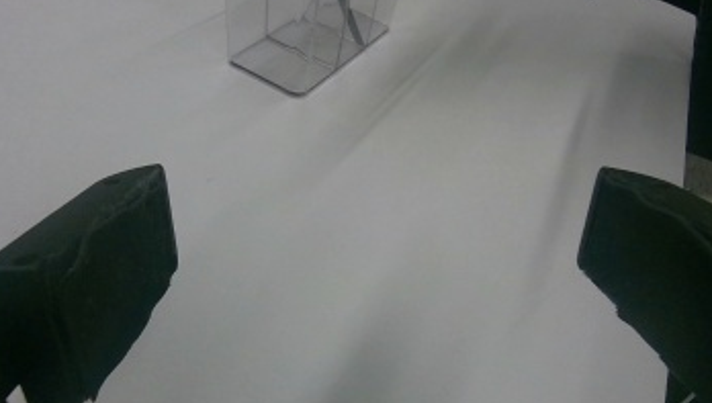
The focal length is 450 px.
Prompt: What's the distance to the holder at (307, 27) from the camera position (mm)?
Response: 246 mm

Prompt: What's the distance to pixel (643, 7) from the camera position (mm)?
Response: 470 mm

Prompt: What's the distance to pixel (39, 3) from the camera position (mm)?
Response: 292 mm

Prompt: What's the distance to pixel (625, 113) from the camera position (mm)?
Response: 329 mm

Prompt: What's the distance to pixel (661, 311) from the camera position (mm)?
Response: 72 mm

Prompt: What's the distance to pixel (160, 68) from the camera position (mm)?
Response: 269 mm

